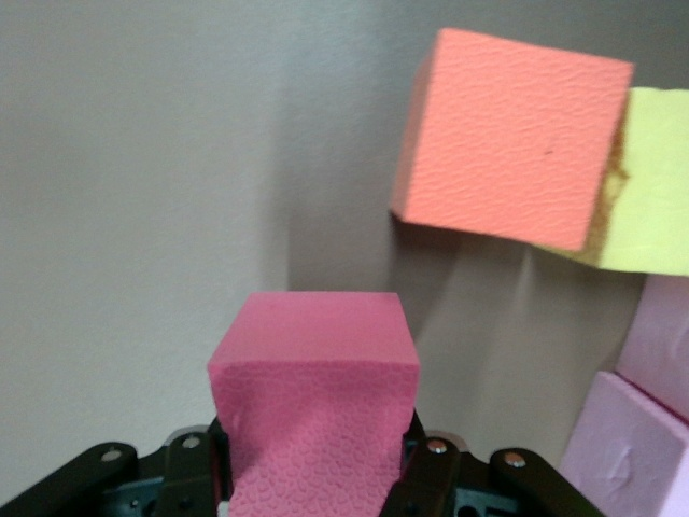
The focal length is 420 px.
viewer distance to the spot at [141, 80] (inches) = 7.3
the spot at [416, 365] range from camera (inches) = 4.6
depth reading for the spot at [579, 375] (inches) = 8.2
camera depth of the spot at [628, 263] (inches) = 5.4
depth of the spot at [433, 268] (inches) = 7.8
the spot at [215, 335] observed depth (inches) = 8.2
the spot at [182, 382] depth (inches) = 8.4
